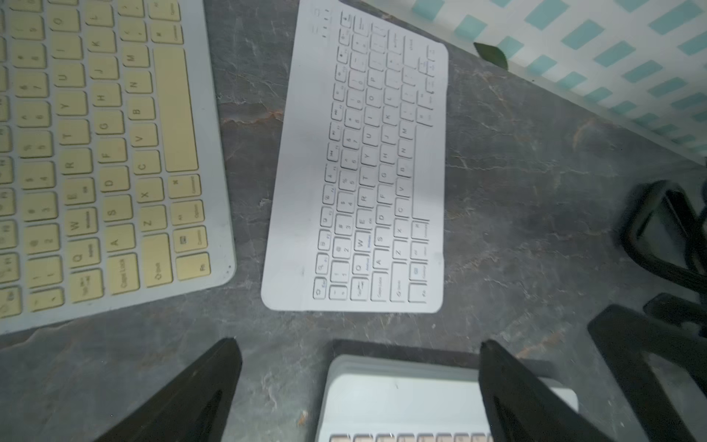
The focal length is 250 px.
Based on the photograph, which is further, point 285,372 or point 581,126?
point 581,126

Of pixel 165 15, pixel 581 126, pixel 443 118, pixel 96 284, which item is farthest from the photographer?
pixel 581 126

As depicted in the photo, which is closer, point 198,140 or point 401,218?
point 198,140

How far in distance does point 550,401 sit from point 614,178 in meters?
0.424

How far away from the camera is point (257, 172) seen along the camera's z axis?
7.24 inches

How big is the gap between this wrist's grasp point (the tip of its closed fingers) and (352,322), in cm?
11.2

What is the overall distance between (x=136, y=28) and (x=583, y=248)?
0.484 m

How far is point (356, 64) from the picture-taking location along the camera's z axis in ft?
0.707

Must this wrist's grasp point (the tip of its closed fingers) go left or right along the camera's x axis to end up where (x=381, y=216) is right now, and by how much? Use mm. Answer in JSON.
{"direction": "right", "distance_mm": 21}

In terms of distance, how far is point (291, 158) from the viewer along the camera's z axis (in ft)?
0.625

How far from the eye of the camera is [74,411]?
0.139 metres

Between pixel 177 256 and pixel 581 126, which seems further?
pixel 581 126

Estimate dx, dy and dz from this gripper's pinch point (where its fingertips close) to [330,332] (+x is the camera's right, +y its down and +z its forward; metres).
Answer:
(-0.020, 0.037, 0.100)

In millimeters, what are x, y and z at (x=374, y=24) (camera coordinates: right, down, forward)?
(16, -161, 223)

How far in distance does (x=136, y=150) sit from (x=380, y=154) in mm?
174

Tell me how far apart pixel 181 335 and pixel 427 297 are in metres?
0.190

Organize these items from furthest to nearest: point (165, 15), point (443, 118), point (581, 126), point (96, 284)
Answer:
1. point (581, 126)
2. point (443, 118)
3. point (165, 15)
4. point (96, 284)

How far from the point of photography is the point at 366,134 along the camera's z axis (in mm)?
214

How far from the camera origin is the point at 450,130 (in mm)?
242

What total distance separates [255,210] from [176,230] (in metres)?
0.050

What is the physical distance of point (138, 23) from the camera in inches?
6.39

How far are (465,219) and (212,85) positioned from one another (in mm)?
240

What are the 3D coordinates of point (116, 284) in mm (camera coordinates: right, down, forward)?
(-146, 40, 150)

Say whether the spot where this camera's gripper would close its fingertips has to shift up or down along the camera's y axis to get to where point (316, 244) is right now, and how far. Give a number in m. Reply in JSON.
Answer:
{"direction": "up", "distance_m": 0.029}

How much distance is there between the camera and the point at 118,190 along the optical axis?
0.153 meters

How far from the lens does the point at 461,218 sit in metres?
0.244

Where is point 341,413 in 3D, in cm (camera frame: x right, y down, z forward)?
(-1.0, 13.0, 17.2)
